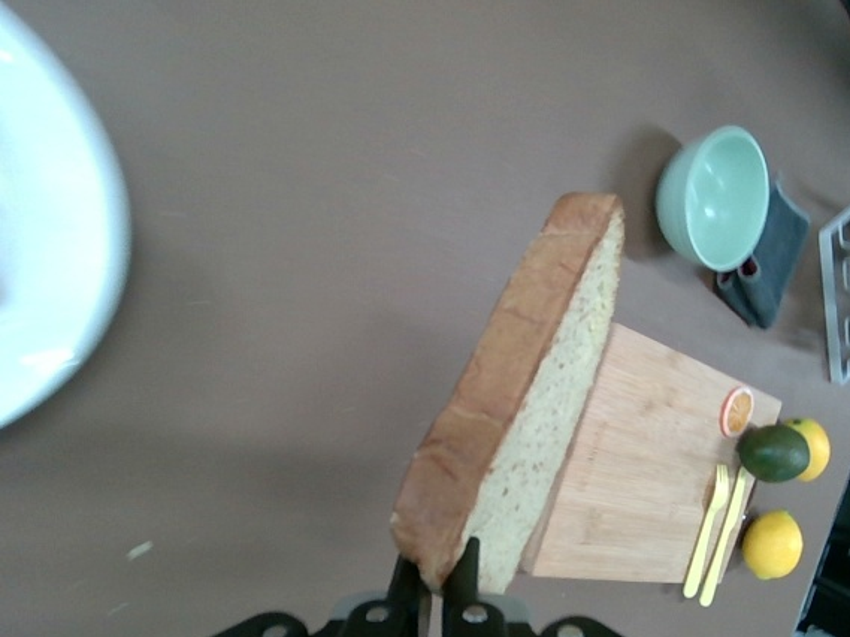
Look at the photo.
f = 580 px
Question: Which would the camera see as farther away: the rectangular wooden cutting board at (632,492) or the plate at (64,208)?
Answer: the rectangular wooden cutting board

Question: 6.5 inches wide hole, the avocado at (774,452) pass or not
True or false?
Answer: true

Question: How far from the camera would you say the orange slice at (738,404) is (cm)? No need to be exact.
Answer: about 64 centimeters

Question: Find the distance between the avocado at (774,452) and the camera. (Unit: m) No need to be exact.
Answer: about 0.63 meters

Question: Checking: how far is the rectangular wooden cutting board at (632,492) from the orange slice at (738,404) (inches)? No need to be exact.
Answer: about 7 inches

